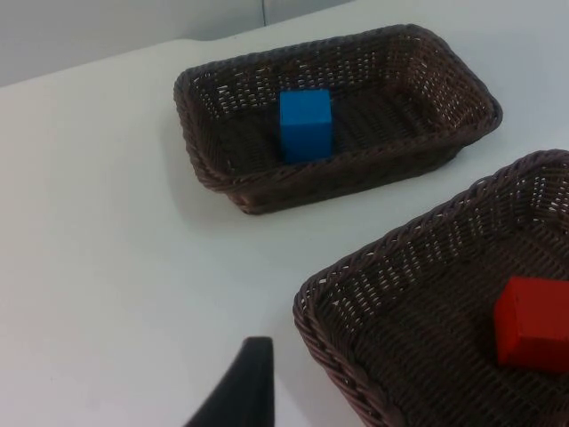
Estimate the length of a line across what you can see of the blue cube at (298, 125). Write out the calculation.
Actual span: about 5.0 cm
Opposite edges: (280, 127), (333, 124)
Span in the image = sqrt((333 - 280)^2 + (127 - 124)^2) = 53 px
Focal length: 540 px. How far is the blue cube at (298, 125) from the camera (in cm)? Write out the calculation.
Distance = focal length * actual span / span in the image = 540 * 5.0 / 53 = 50.9 cm
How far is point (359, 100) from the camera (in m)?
0.620
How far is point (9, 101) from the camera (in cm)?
67.1
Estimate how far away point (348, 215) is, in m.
0.527
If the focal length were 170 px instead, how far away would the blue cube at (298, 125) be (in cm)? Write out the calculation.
Distance = focal length * actual span / span in the image = 170 * 5.0 / 53 = 16.0 cm
